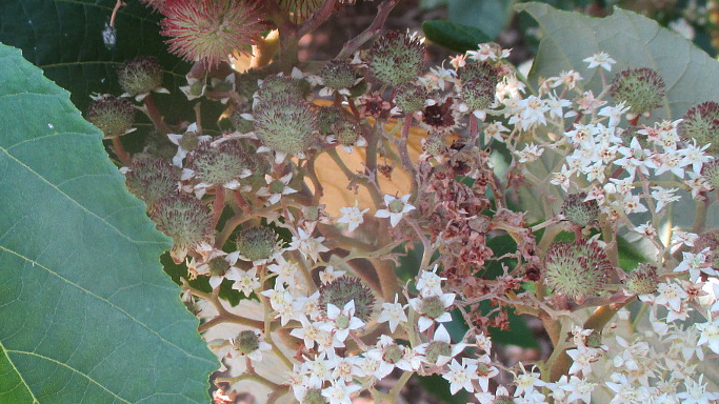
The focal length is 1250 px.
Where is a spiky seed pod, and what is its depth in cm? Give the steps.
Pixel: (210, 23)
Endpoints: (163, 21), (263, 27)
Span in the image = √((263 - 163)² + (27 - 21)²) = 100 px
True span ≈ 1.9 cm
Distance from the camera = focal length · true span / span in the image = 1250 · 1.9 / 100 = 23.8 cm
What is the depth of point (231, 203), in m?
0.263
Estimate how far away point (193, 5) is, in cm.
23.5
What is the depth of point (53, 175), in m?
0.228
